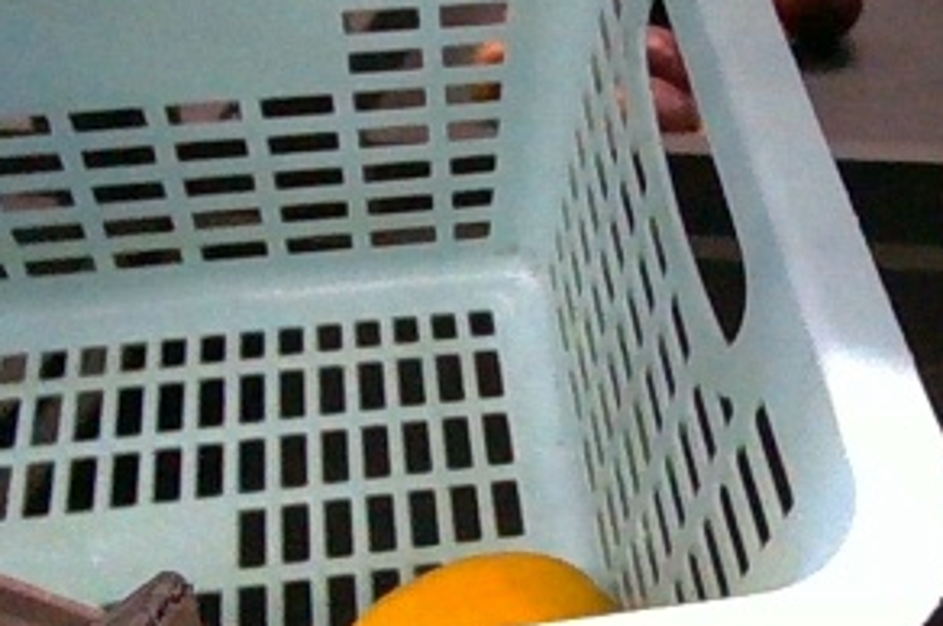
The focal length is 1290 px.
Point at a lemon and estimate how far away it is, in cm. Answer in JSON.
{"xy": [486, 592], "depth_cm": 34.7}
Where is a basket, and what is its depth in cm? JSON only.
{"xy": [127, 172], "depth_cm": 43.5}
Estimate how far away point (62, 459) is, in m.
0.430
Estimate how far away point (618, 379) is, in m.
0.372
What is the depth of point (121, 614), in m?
0.091
